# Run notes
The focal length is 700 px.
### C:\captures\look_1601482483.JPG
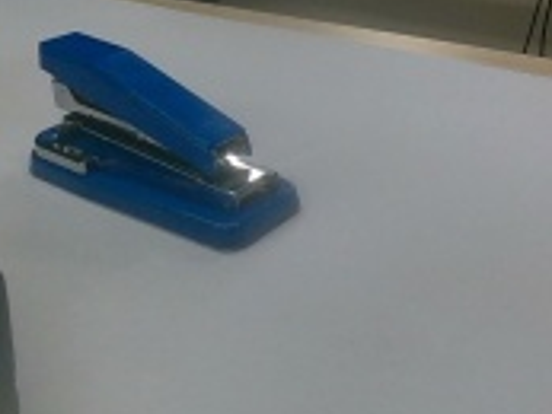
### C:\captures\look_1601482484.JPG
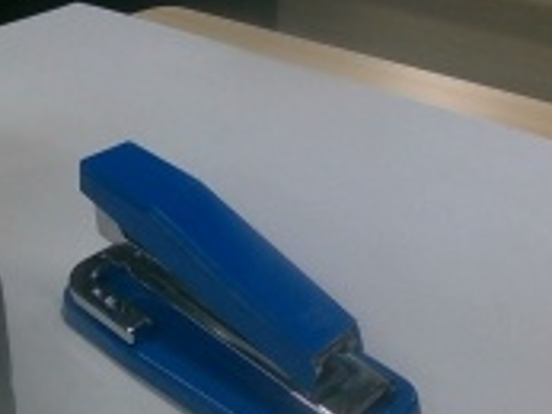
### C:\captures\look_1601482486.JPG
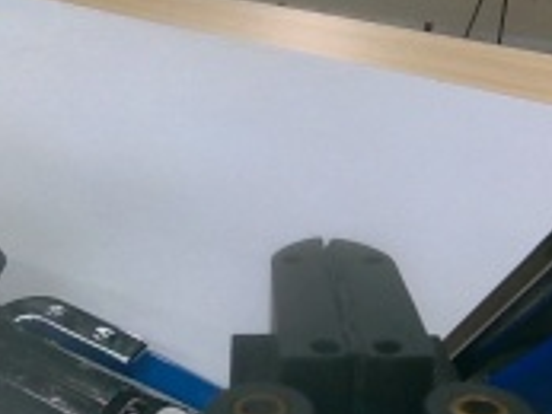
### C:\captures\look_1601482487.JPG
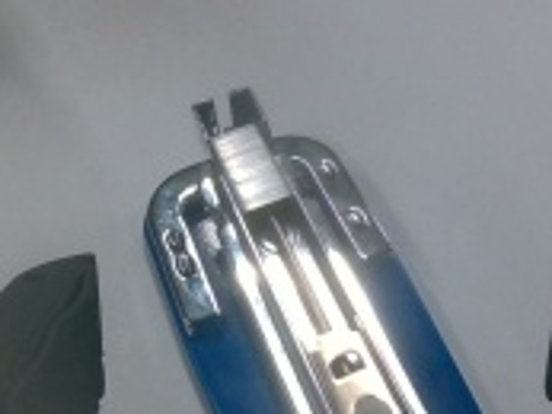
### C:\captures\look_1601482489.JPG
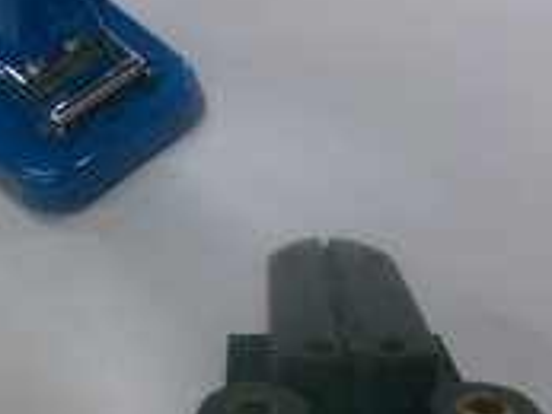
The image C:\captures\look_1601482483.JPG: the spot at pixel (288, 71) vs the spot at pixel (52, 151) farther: the spot at pixel (288, 71)
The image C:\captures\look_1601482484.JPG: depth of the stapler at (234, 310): 20.7 cm
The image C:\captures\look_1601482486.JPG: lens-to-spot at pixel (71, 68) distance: 35.3 cm
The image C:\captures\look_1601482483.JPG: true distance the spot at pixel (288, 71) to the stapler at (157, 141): 18.1 cm
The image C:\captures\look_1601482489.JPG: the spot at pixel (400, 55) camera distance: 17.5 cm
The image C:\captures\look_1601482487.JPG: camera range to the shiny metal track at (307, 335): 14.0 cm
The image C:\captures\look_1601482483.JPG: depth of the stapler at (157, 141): 29.1 cm
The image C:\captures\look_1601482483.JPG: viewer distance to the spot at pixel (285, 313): 23.7 cm
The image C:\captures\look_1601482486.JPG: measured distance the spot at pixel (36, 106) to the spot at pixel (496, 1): 120.9 cm
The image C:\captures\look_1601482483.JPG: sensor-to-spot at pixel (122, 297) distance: 24.7 cm
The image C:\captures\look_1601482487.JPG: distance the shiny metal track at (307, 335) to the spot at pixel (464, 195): 7.6 cm
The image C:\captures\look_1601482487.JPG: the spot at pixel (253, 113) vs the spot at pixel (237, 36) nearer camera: the spot at pixel (253, 113)
